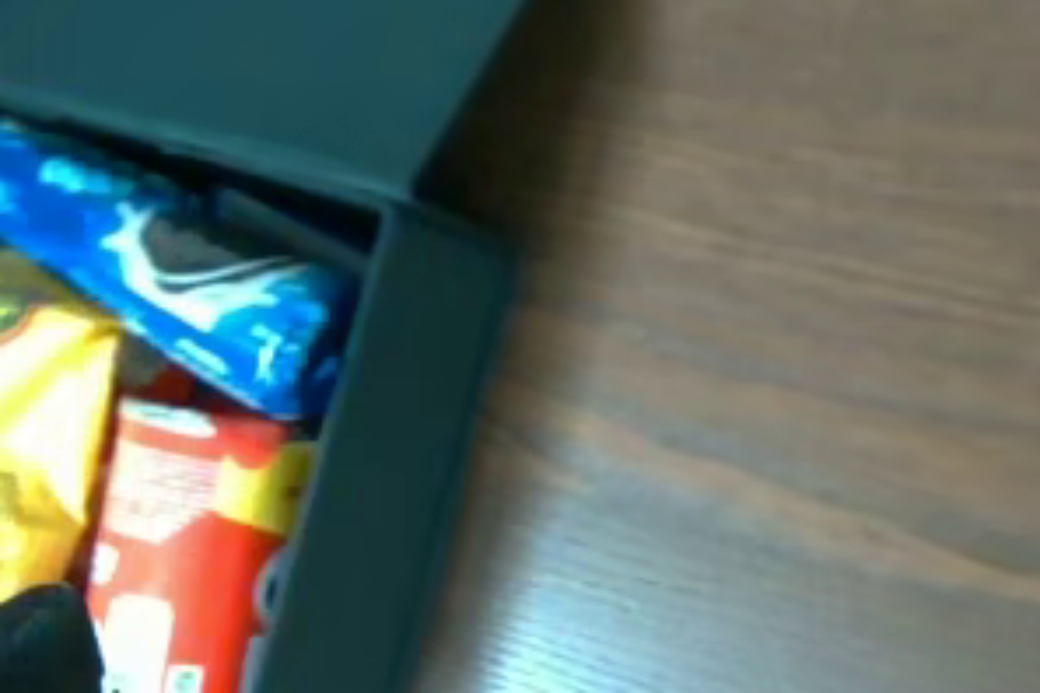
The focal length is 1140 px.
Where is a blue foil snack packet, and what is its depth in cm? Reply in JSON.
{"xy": [229, 306], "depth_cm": 30.1}
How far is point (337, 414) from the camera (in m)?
0.291
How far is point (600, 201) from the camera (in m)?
0.363
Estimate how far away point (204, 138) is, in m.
0.313
